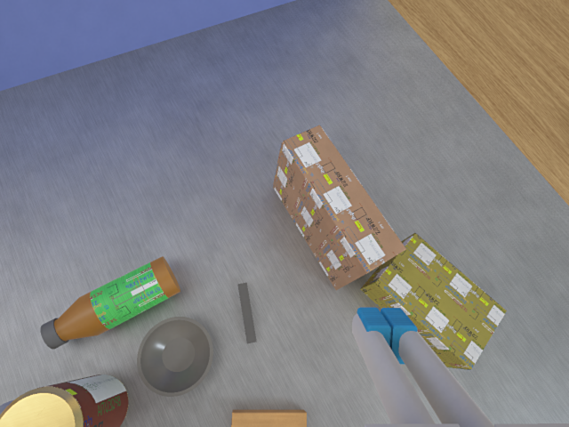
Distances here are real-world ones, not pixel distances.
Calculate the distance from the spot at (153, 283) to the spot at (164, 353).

8.7 cm

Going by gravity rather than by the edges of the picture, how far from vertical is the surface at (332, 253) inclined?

0 deg

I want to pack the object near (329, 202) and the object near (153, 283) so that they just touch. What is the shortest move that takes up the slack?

17.4 cm

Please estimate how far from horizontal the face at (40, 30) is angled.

90 deg

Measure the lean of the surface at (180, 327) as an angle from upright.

48 deg

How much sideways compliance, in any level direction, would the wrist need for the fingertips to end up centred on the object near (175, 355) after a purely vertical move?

12.5 cm

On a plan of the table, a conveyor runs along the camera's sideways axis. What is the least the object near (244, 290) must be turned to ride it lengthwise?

78 deg

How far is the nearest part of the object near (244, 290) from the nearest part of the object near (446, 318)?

14.7 cm

